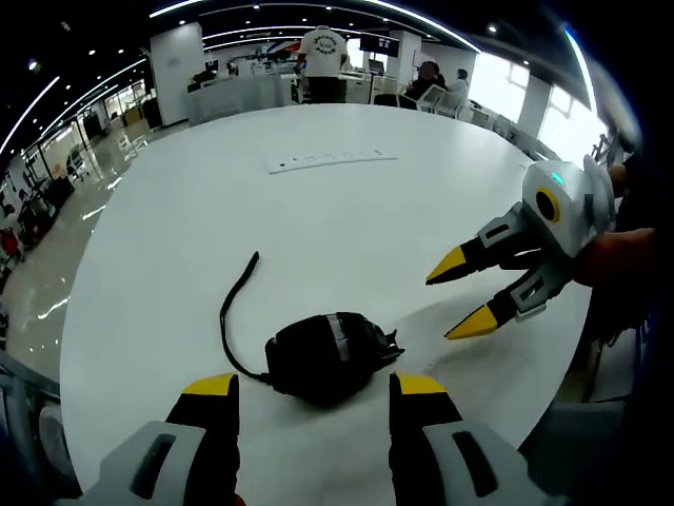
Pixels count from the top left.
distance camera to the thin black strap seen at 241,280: 9.6 inches.
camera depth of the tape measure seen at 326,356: 5.1 inches.
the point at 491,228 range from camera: 6.7 inches.
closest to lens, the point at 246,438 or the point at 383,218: The point at 246,438.
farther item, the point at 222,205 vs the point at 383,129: The point at 383,129.
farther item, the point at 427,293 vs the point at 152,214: The point at 152,214.
